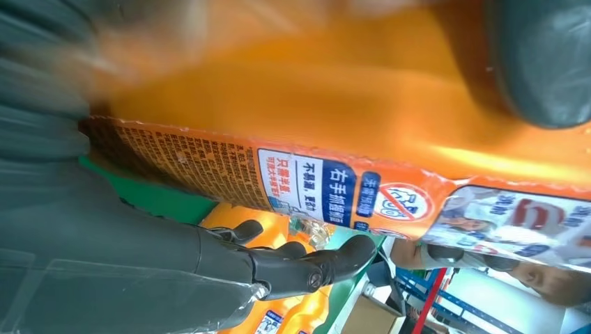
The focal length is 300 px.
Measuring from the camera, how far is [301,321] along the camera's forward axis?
42.8 cm

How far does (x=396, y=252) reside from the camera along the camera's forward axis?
3.268 ft

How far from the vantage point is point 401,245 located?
98.0 cm

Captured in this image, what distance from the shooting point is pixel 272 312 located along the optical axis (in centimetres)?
34.4

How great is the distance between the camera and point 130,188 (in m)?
0.23
